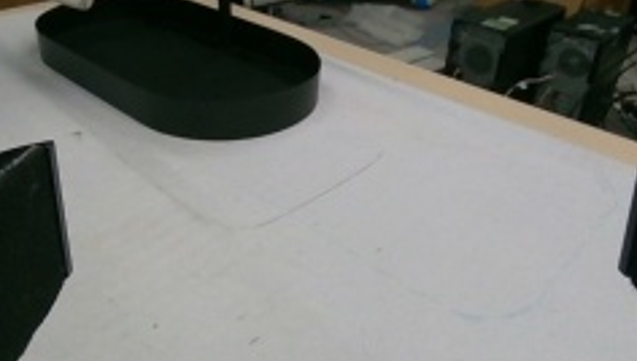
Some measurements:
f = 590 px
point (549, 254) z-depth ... 31.9 cm
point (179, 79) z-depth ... 48.6 cm
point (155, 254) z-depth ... 29.9 cm
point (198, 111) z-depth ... 38.8 cm
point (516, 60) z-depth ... 169.5 cm
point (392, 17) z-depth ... 293.3 cm
